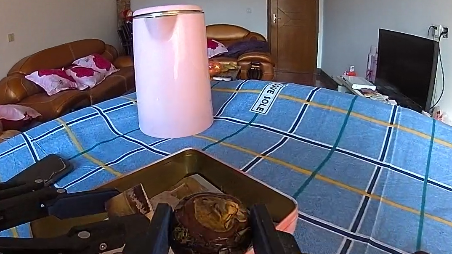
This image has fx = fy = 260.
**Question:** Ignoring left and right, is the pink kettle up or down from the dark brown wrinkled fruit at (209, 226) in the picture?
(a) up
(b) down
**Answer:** a

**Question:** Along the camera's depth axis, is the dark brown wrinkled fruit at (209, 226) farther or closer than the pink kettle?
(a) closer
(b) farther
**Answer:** a

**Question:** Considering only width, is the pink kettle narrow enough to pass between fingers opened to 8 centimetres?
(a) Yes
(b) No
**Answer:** b

